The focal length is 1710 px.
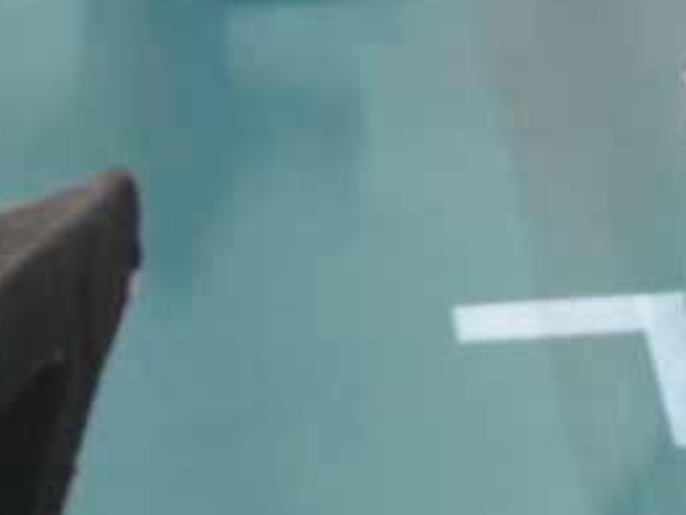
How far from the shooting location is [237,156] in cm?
69.9

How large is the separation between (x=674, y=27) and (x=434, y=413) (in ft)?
0.823

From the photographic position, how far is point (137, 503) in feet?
1.879

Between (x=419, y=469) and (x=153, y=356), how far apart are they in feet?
0.356

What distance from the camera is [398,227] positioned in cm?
66.7

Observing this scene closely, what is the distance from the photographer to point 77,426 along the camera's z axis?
140 millimetres

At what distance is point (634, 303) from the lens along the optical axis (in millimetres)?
634

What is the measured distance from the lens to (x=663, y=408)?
1.957ft

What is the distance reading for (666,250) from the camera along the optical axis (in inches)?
25.73

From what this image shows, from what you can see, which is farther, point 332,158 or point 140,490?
point 332,158

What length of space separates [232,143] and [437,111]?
0.087 m

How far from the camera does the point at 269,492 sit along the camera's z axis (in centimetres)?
57.5

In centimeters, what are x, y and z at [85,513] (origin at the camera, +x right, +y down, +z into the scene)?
(-8.5, 8.4, 57.1)

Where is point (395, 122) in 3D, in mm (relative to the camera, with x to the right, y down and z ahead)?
(22, -57, 714)

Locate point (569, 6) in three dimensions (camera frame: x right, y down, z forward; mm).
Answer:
(103, -114, 770)

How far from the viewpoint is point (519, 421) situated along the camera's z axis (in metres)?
0.595

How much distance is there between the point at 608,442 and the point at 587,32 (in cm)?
23.5

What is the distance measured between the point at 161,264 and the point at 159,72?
0.119 meters

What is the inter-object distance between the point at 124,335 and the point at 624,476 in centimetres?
18.8
